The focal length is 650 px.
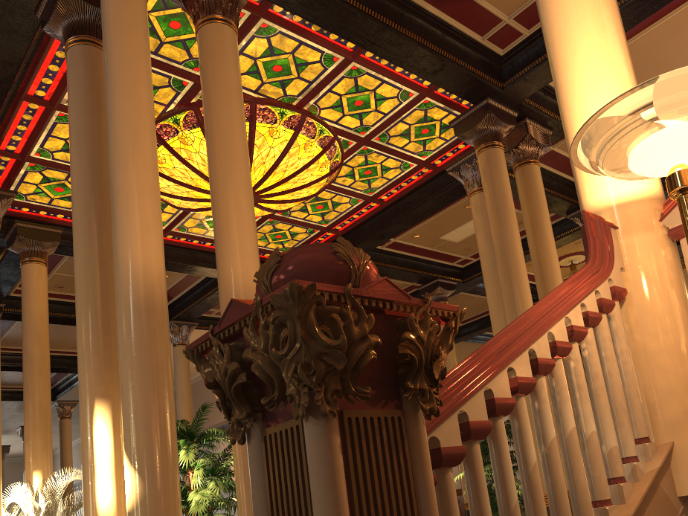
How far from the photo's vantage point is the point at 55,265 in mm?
12247

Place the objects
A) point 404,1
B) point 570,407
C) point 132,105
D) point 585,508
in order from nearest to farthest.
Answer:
point 585,508
point 570,407
point 132,105
point 404,1

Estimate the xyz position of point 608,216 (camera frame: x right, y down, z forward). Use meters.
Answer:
(1.12, -0.18, 2.76)

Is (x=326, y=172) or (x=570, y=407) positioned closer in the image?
(x=570, y=407)

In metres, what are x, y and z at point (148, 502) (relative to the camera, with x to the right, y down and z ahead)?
(-1.26, 1.58, 4.08)

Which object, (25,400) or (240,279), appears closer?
(240,279)

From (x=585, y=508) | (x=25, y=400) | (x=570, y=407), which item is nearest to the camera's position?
(x=585, y=508)

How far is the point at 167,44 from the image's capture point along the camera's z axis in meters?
7.57

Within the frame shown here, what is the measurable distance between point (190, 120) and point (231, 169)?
10.5 feet

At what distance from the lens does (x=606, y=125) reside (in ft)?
6.27

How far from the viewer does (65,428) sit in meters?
20.3

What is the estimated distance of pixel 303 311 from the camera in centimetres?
123

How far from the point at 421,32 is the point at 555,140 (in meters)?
3.18

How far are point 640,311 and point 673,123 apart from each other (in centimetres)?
95

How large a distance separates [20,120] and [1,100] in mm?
841

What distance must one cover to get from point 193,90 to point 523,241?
8.07 meters

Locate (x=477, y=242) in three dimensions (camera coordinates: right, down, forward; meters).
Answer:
(1.95, -0.23, 9.53)

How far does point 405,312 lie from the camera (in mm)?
1416

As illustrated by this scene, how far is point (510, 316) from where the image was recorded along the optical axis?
7808 millimetres

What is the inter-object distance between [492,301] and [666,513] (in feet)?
22.9

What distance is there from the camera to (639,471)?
2198mm

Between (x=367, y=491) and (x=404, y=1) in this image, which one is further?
(x=404, y=1)

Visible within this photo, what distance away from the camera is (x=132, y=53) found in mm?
5406
